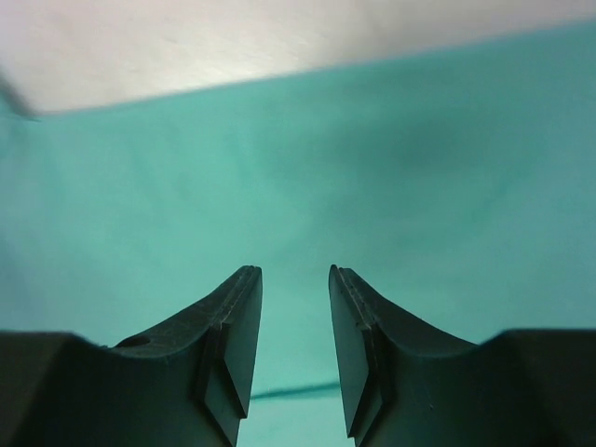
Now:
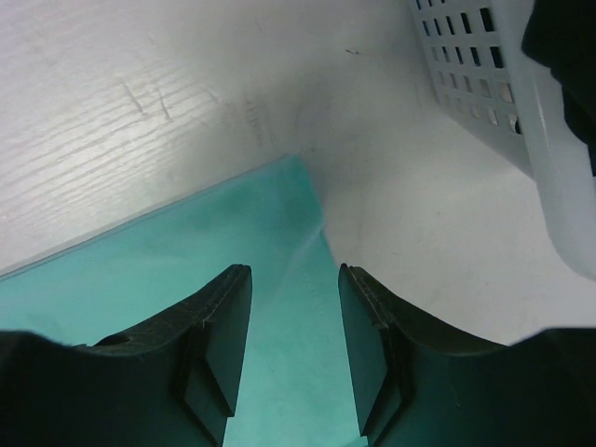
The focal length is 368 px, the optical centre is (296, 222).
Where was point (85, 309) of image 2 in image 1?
[483, 112]
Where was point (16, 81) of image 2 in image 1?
out of view
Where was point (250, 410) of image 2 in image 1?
[542, 282]
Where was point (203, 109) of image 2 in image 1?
out of view
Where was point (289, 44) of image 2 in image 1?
out of view
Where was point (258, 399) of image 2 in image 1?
[557, 275]
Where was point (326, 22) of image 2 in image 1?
out of view
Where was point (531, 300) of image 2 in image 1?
out of view
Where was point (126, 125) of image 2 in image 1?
out of view
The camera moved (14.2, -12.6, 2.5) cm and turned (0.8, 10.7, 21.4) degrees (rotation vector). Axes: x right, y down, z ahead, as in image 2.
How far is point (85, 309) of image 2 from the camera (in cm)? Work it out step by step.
In image 1: (483, 112)
Lens distortion: small
Without the rotation = (483, 112) rotated by (-0.8, -10.7, -21.4) degrees = (357, 80)
Parallax in x = 357 − 85 = 272 px
Pixels from centre = 357 − 296 = 61 px
Depth = (focal length × move right − pixels from centre × move ahead) ÷ parallax = (368 × 14.2 − 61 × 2.5) ÷ 272 = (5225.6 − 152.5) ÷ 272 = 5073.1 ÷ 272 = 18.7 cm
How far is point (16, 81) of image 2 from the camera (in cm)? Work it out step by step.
In image 1: out of view, so can't triangulate
Depth by eye ≈ 14.6 cm
